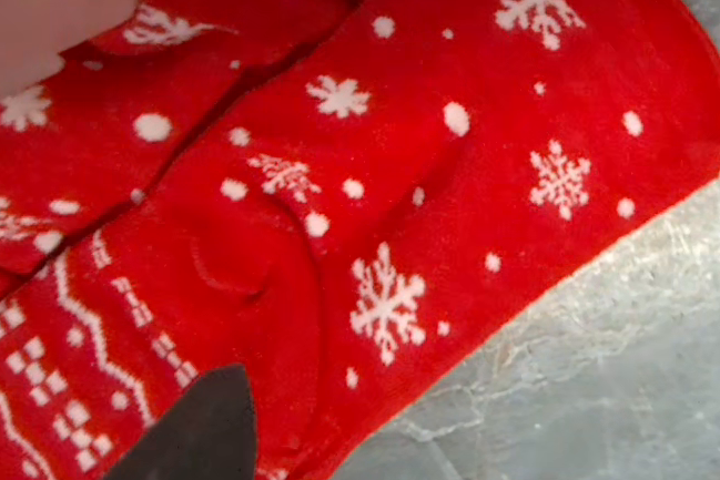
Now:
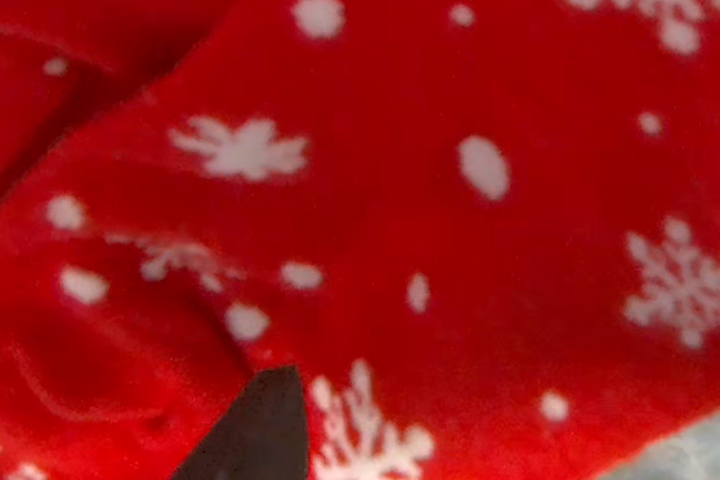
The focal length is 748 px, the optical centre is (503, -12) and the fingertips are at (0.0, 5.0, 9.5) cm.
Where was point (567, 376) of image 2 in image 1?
[499, 242]
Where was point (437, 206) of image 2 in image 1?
[431, 140]
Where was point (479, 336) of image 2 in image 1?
[451, 218]
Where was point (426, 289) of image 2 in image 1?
[423, 194]
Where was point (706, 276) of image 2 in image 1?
[570, 173]
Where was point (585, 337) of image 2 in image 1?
[508, 216]
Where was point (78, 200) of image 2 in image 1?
[246, 130]
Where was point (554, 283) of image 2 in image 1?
[492, 183]
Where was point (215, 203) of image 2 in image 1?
[317, 134]
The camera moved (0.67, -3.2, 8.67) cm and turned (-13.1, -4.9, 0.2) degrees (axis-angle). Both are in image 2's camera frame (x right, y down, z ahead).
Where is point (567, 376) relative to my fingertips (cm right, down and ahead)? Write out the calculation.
Match in image 1: (499, 242)
Lens distortion: small
With the camera's turn undone = (499, 242) rotated by (13.1, 4.9, -0.2) degrees = (563, 62)
Shift in y = 62 - 376 = -314 px
Pixels from centre = 62 - (-12) = 74 px
Depth = (focal length × move down - pixels from centre × move ahead) / shift = (748 × (-3.2) - 74 × 8.67) / (-314) = (-2393.6 - 641.58) / (-314) = -3035.18 / (-314) = 9.7 cm
Right of the camera ≈ 0.8 cm
Down from the camera ≈ 4.7 cm
From the fingertips = (right, down, depth) - fingertips = (0.8, 4.7, 9.7) - (0.0, 5.0, 9.5) = (0.8, -0.3, 0.2) cm
Between the fingers? yes
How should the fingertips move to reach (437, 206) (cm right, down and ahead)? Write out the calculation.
Match in image 1: (431, 140)
Lens distortion: small
With the camera's turn undone = (431, 140) rotated by (13.1, 4.9, -0.2) degrees = (496, -33)
Shift in y = -33 - 206 = -239 px
Pixels from centre = -33 - (-12) = -21 px
Depth = (focal length × move down - pixels from centre × move ahead) / shift = (748 × (-3.2) - (-21) × 8.67) / (-239) = (-2393.6 - (-182.07)) / (-239) = -2211.53 / (-239) = 9.3 cm
Right of the camera ≈ -0.8 cm
Down from the camera ≈ 2.5 cm
From the fingertips = (right, down, depth) - fingertips = (-0.8, 2.5, 9.3) - (0.0, 5.0, 9.5) = (-0.8, -2.5, -0.2) cm
Between the fingers? no
